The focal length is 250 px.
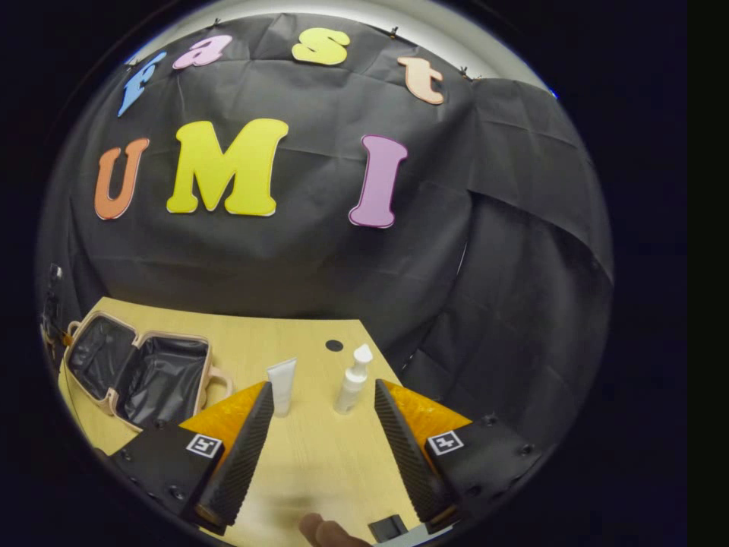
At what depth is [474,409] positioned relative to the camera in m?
0.868

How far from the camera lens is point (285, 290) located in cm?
77.8

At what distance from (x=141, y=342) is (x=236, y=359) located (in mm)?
267

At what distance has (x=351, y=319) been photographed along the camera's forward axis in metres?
0.920

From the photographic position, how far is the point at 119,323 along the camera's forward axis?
392mm

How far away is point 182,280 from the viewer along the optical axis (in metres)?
0.637

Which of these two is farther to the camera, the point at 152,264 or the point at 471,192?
the point at 471,192

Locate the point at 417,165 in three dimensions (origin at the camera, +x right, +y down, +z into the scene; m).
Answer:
(0.191, -0.410, 0.762)

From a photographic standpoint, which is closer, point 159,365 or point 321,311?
point 159,365

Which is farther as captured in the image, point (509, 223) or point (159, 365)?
point (509, 223)

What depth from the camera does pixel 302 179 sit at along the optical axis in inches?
25.96

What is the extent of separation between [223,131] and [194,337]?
0.654 m

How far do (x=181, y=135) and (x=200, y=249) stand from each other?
42.0 cm

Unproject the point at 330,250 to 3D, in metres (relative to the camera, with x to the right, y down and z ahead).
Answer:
(-0.103, -0.084, 0.774)

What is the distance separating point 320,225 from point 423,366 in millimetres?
891

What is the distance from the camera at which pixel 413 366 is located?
116.8 cm

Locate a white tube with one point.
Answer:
(282, 382)

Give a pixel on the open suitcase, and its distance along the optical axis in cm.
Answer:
(140, 373), 34.7 cm

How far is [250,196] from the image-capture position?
0.626 m

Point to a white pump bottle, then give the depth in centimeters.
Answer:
(354,377), 42.6 centimeters
